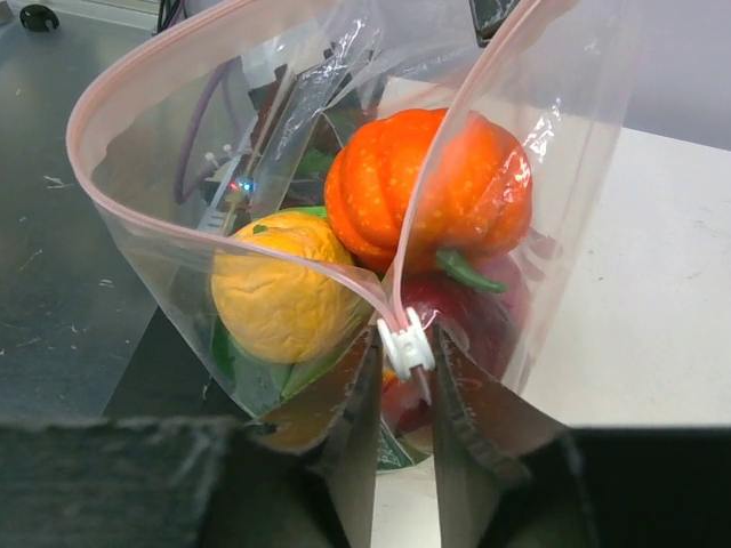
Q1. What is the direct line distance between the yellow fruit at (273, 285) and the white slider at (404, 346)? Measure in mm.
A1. 62 mm

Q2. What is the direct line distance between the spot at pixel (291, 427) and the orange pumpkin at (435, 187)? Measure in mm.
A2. 110 mm

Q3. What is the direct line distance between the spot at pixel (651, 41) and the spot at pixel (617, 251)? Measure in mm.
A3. 349 mm

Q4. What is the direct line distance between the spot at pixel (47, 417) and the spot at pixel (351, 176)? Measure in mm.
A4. 333 mm

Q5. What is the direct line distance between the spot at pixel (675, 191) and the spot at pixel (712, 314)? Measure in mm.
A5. 197 mm

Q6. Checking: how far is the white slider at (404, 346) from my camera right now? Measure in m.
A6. 0.135 m

